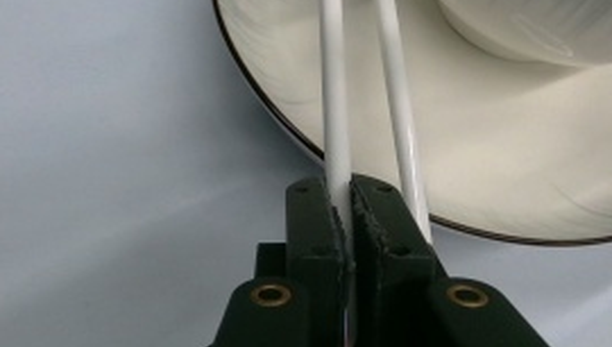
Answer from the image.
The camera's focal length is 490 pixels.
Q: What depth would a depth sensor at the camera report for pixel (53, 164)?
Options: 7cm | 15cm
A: 15cm
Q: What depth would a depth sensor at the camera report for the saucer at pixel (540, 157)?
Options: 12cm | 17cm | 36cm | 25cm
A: 17cm
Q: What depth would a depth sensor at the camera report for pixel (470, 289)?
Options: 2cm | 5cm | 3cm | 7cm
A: 7cm
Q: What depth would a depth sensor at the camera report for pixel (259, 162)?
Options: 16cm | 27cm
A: 16cm
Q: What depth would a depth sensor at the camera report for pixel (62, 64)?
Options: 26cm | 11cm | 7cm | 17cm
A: 17cm
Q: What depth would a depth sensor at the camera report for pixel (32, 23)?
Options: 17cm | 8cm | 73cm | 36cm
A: 17cm
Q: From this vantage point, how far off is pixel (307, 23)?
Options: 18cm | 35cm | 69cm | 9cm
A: 18cm
